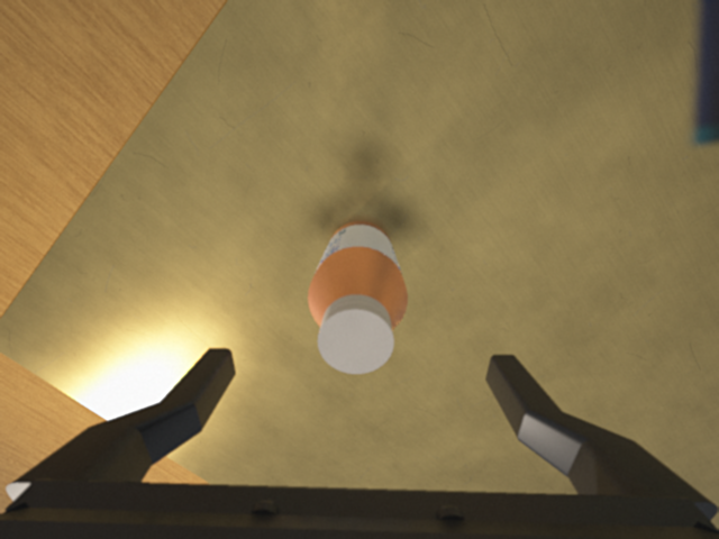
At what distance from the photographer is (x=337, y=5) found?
168mm

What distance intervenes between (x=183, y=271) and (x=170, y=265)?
1.1 cm

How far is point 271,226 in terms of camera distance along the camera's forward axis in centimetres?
21.6

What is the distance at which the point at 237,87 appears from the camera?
18.4 centimetres

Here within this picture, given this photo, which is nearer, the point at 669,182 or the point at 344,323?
the point at 344,323

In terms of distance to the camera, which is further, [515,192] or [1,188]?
[1,188]

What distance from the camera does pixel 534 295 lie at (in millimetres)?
233

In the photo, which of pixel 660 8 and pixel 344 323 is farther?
pixel 660 8

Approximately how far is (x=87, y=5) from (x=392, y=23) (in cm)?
113.0

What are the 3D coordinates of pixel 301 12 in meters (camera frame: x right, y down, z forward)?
(-0.035, -0.157, 0.170)

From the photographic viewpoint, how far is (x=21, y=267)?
1.042 metres

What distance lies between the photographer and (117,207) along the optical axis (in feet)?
0.699

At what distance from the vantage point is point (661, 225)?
0.691 feet

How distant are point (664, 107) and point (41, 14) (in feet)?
4.515

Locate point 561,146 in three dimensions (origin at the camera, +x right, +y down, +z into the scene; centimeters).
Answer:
(14.0, -8.5, 19.3)

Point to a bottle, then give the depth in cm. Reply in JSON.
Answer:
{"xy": [358, 295], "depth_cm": 11.5}

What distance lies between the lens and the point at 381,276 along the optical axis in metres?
0.129

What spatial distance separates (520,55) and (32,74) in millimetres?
1329
